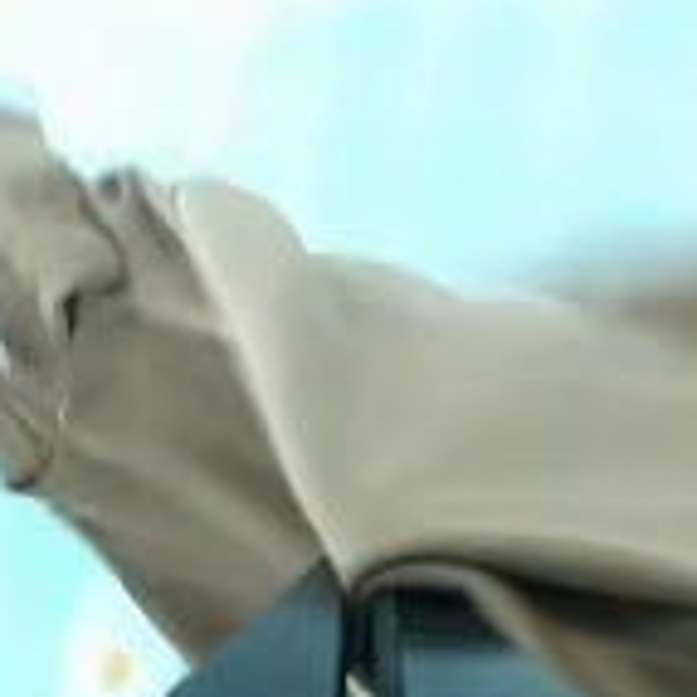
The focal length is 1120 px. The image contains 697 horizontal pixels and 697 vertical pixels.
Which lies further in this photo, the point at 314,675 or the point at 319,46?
the point at 319,46

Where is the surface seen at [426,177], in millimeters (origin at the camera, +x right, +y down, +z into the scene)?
(35, -77, 502)

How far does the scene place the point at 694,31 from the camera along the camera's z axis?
0.410 metres

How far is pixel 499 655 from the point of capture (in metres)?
0.147

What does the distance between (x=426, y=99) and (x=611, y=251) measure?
0.402 feet

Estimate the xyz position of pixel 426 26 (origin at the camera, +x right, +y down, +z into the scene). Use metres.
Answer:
(0.035, -0.145, 0.504)

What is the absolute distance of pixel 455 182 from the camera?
0.490 meters

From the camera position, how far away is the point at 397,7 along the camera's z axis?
51.7cm

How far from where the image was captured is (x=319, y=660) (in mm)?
145

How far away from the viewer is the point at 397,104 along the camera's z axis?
0.517 meters

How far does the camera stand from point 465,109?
1.602 feet

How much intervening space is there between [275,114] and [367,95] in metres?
0.065

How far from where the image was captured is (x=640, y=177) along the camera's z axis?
427 millimetres

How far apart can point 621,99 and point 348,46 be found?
15.8 centimetres

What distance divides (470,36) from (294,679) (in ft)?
1.296

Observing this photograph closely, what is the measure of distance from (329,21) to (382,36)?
39mm

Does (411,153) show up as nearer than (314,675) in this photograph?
No

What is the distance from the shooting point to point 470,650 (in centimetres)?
14.8

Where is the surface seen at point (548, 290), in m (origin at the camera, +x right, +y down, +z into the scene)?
(0.081, -0.024, 0.452)
